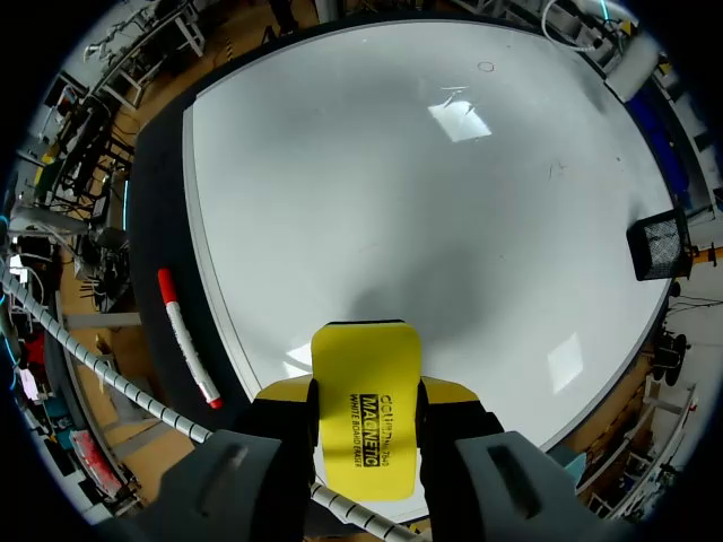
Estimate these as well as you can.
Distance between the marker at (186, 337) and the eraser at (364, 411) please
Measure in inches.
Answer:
7.3
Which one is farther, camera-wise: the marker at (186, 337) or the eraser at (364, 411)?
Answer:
marker
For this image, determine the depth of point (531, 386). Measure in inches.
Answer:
6.2
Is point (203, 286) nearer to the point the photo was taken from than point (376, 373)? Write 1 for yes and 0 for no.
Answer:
0
